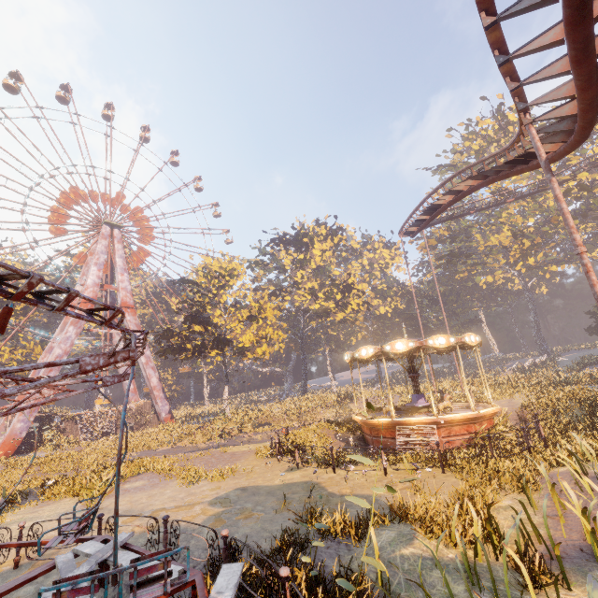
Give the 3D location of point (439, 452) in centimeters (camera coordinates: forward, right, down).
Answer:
(1067, 502, 549)

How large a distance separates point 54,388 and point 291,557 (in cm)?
539

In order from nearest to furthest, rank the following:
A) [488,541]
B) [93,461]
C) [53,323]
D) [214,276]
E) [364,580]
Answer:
[364,580] → [488,541] → [93,461] → [214,276] → [53,323]

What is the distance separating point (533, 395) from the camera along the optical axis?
20.1m

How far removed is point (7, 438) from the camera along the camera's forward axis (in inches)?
1035

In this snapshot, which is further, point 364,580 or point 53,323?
point 53,323

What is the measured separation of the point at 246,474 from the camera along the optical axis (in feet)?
42.4

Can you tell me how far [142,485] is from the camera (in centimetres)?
1287

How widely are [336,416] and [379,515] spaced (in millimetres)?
27603

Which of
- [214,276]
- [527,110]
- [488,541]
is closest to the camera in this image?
[488,541]

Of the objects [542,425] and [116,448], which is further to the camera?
[116,448]

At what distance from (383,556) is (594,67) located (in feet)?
33.9

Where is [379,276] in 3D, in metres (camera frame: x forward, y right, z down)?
(67.69, 18.30, -5.18)

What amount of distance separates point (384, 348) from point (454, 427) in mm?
4751

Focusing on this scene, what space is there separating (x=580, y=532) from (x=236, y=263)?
3242cm

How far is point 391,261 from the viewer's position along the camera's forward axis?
6931cm

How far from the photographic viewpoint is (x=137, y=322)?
125ft

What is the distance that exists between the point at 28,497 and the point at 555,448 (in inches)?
899

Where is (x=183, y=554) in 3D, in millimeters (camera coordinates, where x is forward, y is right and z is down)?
(6309, -2435, 5392)

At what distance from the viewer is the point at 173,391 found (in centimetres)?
5812

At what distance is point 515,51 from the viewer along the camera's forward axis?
19.1 feet

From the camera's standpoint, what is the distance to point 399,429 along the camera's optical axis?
558 inches

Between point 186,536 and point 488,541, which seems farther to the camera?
point 186,536
